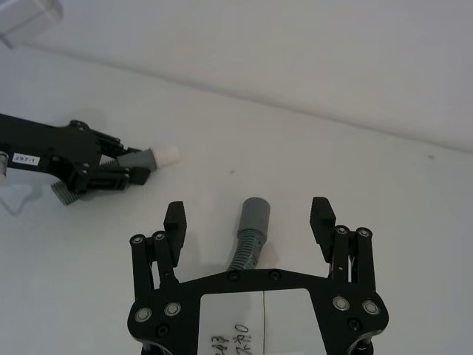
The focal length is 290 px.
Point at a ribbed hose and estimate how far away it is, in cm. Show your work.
Location: (252, 234)
Opposite edges: (237, 232), (266, 239)
Apparent size = √((266 − 237)² + (239 − 232)²) = 30 px
True size ≈ 2.5 cm
Depth = focal length × true size / apparent size = 290 × 2.5 / 30 = 24.2 cm
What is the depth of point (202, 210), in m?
0.294
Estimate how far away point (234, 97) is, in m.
0.435
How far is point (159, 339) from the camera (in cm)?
9.7
